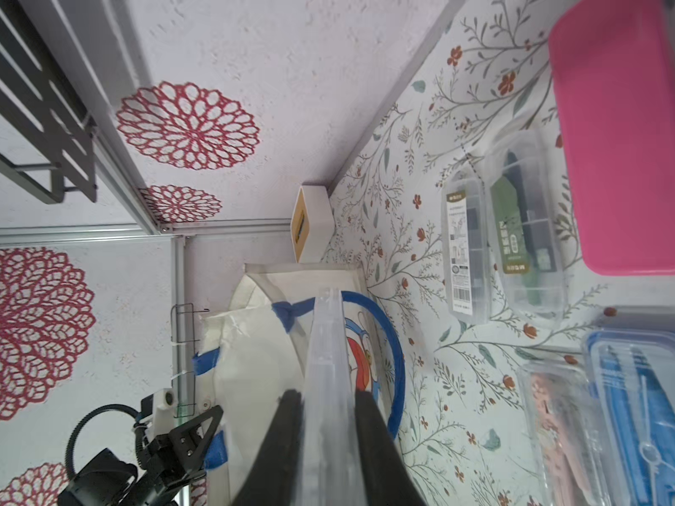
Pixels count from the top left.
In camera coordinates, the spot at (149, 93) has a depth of three hundred sixty-nine millimetres.
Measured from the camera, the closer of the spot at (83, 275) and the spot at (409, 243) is the spot at (409, 243).
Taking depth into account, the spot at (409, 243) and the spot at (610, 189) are two hundred twenty-eight millimetres apart.
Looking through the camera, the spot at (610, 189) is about one hundred seventy millimetres away.
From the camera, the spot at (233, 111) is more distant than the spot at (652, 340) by two hundred sixty-five millimetres.
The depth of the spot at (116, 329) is six hundred eighty-seven millimetres.
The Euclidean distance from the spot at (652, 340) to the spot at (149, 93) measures five hundred thirty-three millimetres.
